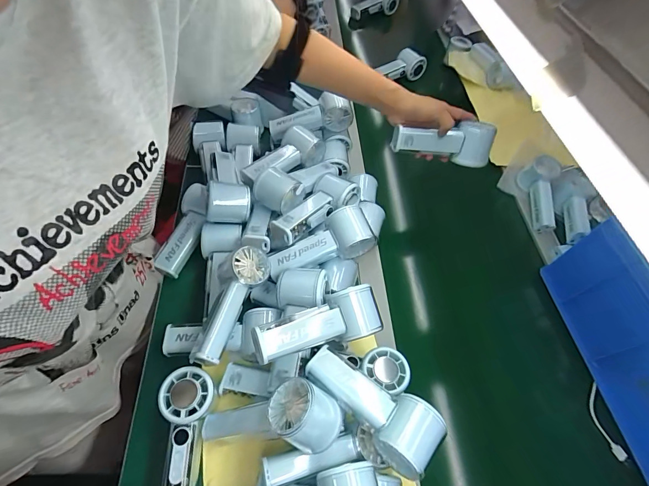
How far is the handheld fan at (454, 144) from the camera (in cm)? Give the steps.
Edge pixels: (394, 128), (491, 148)
Physical span ≈ 14.9 cm
Apparent span = √((491 - 394)² + (148 - 128)²) = 99 px
Focal length ≈ 340 px
Depth = focal length × physical span / apparent span = 340 × 14.9 / 99 = 51.2 cm
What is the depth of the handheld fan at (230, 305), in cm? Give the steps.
Edge pixels: (257, 247), (191, 361)
Physical span ≈ 16.7 cm
Apparent span = √((257 - 191)² + (361 - 247)²) = 132 px
Depth = focal length × physical span / apparent span = 340 × 16.7 / 132 = 43.0 cm
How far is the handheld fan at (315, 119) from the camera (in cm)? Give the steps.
Edge pixels: (269, 122), (352, 108)
Physical span ≈ 15.7 cm
Apparent span = √((352 - 269)² + (122 - 108)²) = 84 px
Depth = focal length × physical span / apparent span = 340 × 15.7 / 84 = 63.5 cm
